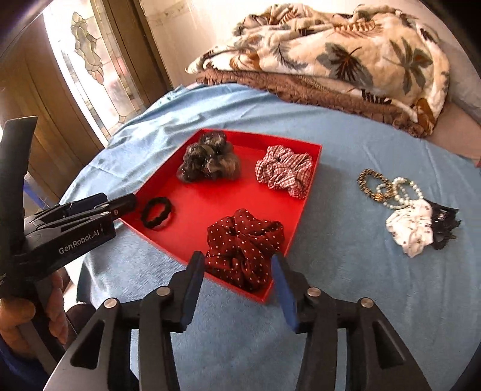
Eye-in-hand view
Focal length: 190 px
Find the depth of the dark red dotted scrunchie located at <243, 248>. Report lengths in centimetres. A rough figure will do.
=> 17 centimetres
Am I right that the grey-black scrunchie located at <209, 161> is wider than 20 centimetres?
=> no
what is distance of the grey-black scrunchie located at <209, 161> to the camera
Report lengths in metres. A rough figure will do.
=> 0.26 metres
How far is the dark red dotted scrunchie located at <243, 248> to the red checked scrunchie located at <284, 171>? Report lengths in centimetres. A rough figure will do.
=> 12 centimetres
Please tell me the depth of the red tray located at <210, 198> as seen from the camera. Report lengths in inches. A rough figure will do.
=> 10 inches
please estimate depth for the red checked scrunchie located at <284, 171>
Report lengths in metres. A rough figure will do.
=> 0.23 metres
